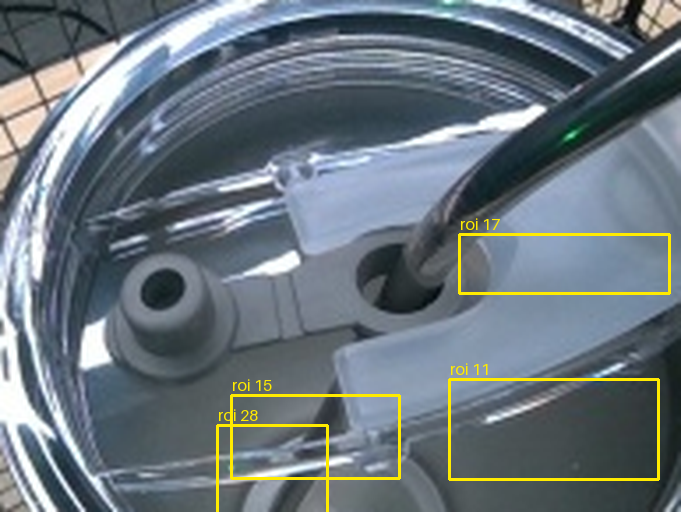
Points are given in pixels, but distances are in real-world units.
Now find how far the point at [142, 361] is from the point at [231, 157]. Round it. 3 cm
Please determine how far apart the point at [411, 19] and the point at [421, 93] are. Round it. 1 cm
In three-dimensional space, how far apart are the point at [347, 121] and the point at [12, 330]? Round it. 5 cm
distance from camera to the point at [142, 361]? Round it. 9 cm
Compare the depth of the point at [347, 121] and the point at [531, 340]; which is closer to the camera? the point at [531, 340]
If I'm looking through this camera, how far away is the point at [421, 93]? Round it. 10 cm
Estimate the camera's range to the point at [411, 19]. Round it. 10 cm
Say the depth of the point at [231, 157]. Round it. 10 cm
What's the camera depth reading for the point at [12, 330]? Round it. 8 cm
